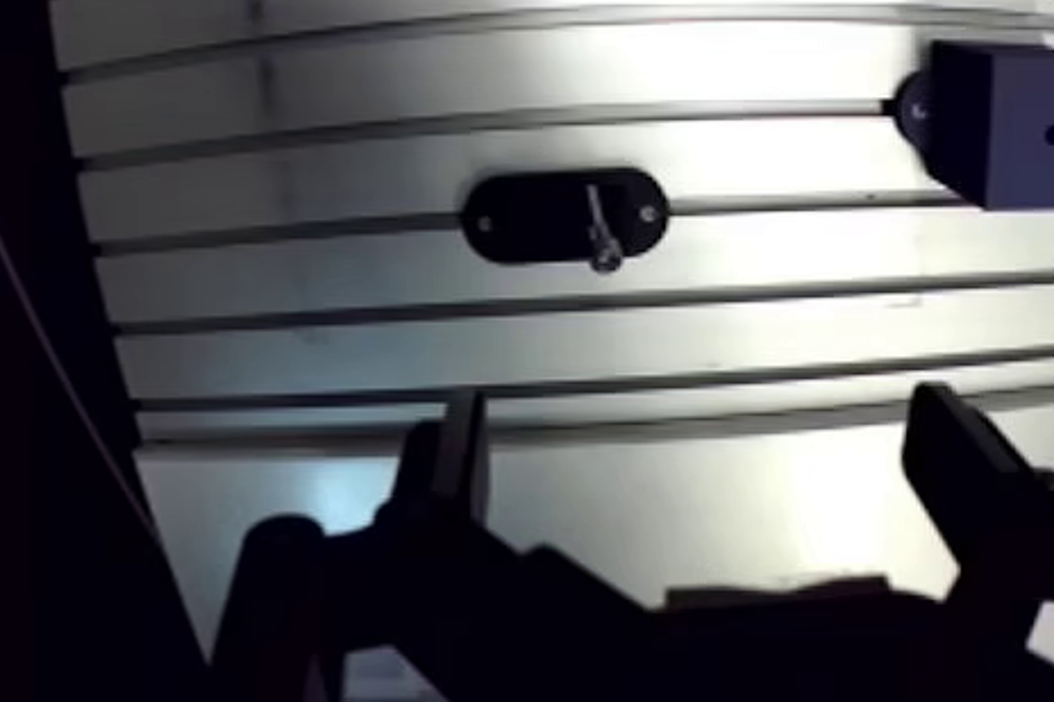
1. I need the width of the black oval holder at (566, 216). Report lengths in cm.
4.5 centimetres
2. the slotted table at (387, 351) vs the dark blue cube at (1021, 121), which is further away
the slotted table
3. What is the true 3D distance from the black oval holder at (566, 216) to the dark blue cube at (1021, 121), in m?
0.227 metres
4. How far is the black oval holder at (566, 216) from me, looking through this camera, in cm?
43.0 centimetres
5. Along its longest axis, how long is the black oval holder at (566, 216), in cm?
10.6 centimetres
